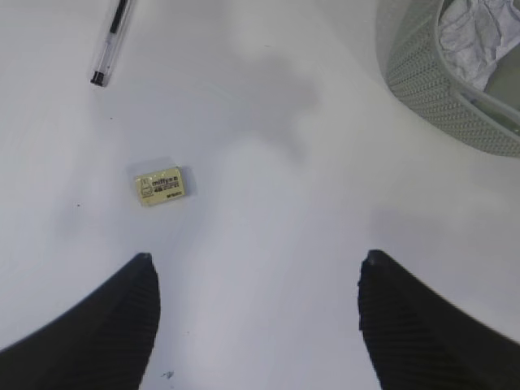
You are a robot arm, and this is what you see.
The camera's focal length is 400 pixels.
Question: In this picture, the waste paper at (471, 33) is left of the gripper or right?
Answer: right

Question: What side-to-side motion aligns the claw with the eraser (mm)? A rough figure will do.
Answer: left 67 millimetres

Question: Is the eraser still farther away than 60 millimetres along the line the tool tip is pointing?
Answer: yes

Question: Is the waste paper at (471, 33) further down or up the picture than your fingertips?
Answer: up

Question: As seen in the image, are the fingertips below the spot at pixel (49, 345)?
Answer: no

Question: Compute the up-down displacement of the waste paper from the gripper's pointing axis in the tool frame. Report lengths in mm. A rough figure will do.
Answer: up 49 millimetres

